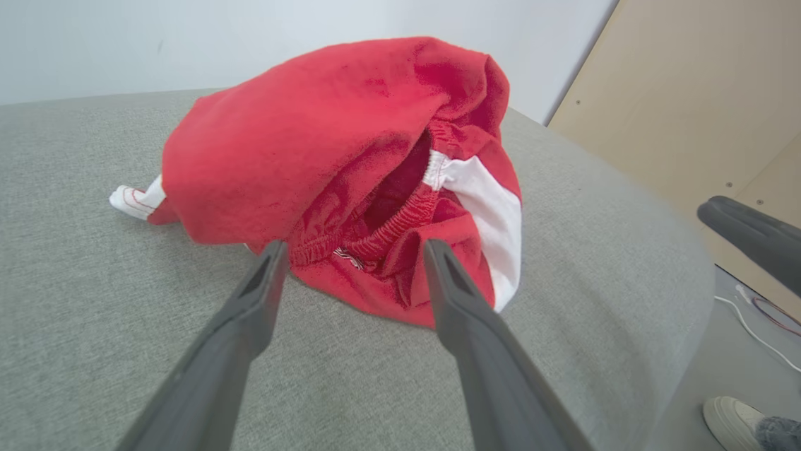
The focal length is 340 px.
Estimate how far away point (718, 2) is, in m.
0.81
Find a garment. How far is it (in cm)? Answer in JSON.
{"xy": [335, 162], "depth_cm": 14.6}
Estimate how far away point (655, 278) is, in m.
0.32
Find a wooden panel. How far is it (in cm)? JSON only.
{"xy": [696, 99], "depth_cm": 90.0}
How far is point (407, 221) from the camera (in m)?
0.18
